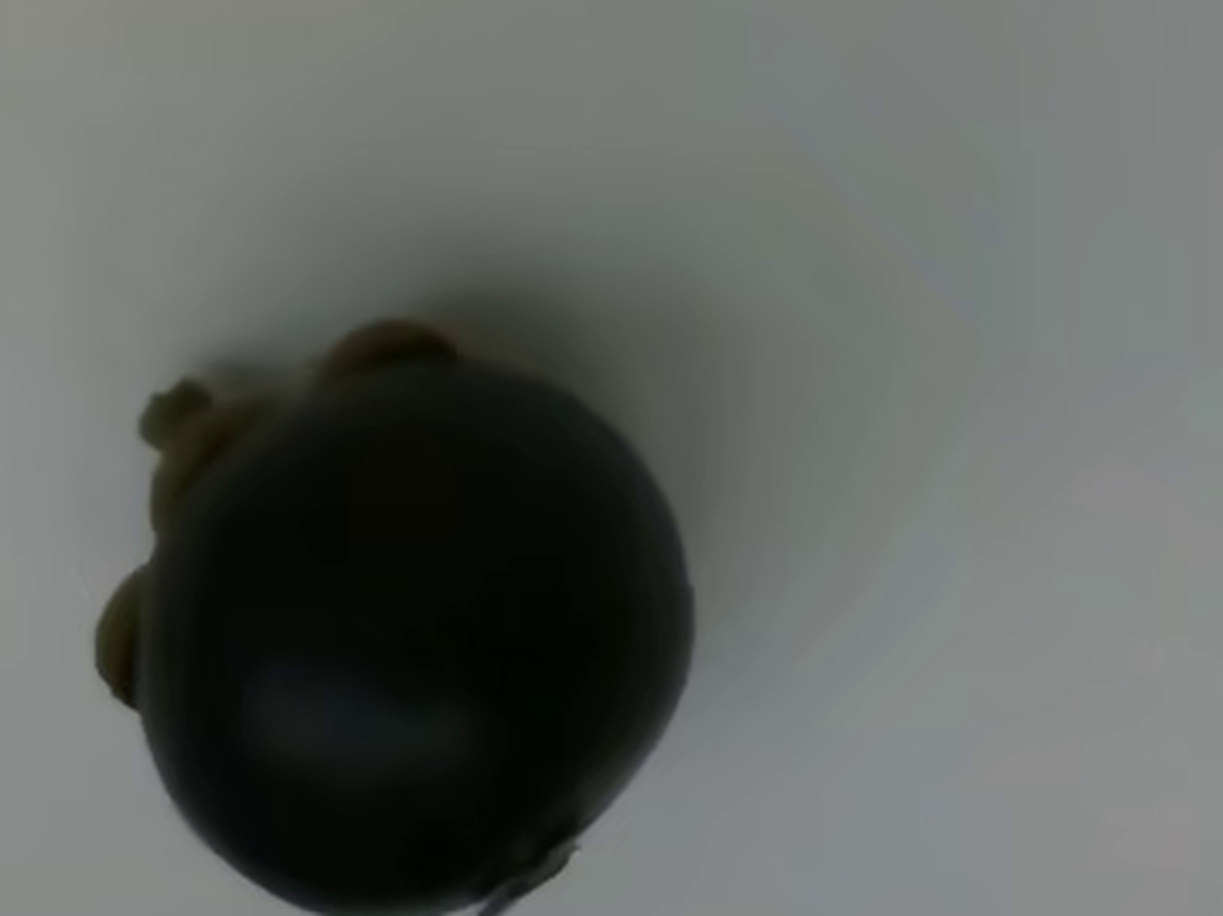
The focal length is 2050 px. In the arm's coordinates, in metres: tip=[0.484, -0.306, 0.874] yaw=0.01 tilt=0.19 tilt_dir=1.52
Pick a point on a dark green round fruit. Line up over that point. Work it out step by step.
Dark green round fruit: pixel (417, 638)
Spot straight below the gripper: (563, 405)
Offset right in the picture ≈ -0.016 m
Offset up in the picture ≈ -0.020 m
Picture right, in the arm's axes = (cos(yaw), sin(yaw)) = (cos(0.01), sin(0.01)) = (1.000, 0.010)
Picture up, in the arm's axes = (-sin(yaw), cos(yaw)) = (-0.010, 1.000)
Move = offset right × picture right + offset up × picture up = -0.016 × (1.000, 0.010) + (-0.020) × (-0.010, 1.000) = (-0.016, -0.020) m
Target = tip + move = (0.484, -0.306) + (-0.016, -0.020) = (0.468, -0.326) m
Length of the move = √((-0.016)² + (-0.020)²) = 0.026 m
Lined up already (within 0.02 m)? 0.026 ≥ 0.02, so no
